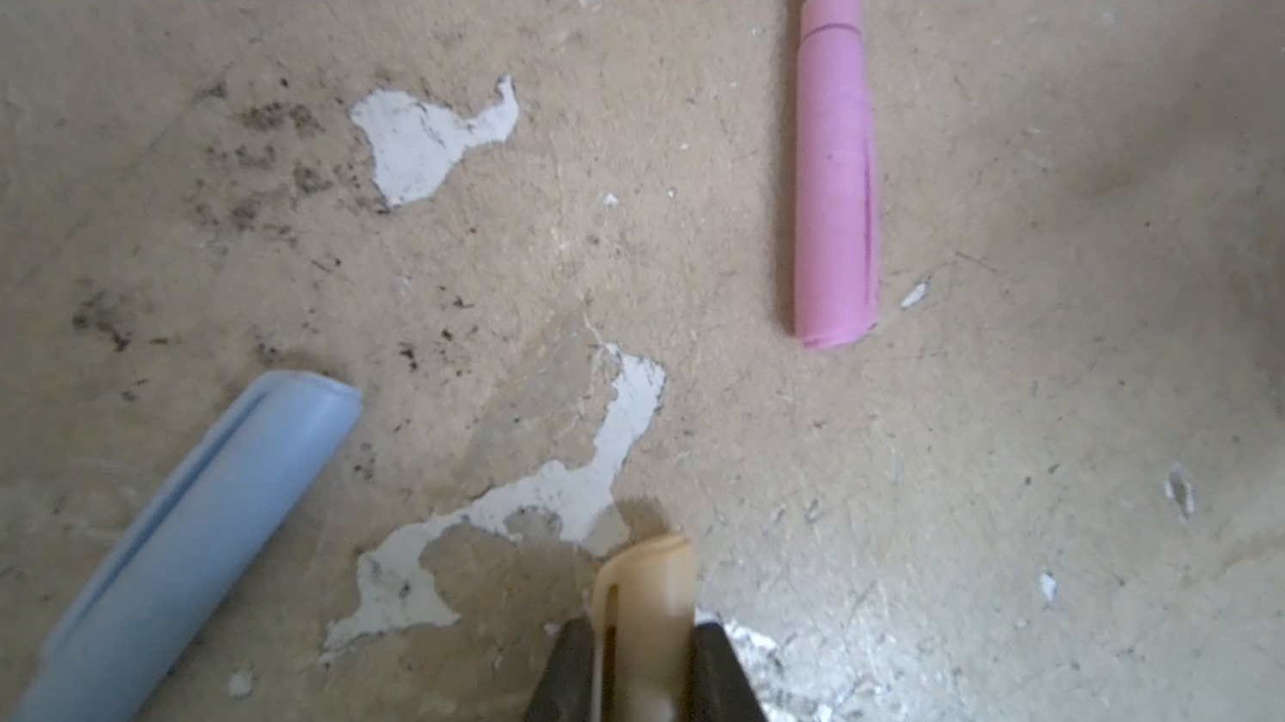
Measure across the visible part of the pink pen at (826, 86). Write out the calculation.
Real size ≈ 1.3 cm
Opposite edges: (798, 86), (866, 88)
Size in the image = √((866 - 798)² + (88 - 86)²) = 68 px
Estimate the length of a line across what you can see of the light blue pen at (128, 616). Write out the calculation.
Real size ≈ 1.7 cm
Opposite edges: (86, 584), (179, 655)
Size in the image = √((179 - 86)² + (655 - 584)²) = 117 px
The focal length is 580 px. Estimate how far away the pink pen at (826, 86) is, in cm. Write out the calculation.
Depth = focal length · real size / size in the image = 580 · 1.3 / 68 = 11.1 cm
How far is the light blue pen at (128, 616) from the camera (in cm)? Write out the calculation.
Depth = focal length · real size / size in the image = 580 · 1.7 / 117 = 8.4 cm
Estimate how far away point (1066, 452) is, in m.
0.119
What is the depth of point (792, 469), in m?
0.109
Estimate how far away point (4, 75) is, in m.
0.097
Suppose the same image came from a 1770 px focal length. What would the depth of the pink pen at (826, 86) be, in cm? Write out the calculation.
Depth = focal length · real size / size in the image = 1770 · 1.3 / 68 = 33.8 cm
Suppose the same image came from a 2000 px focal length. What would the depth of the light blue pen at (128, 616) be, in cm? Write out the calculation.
Depth = focal length · real size / size in the image = 2000 · 1.7 / 117 = 29.1 cm
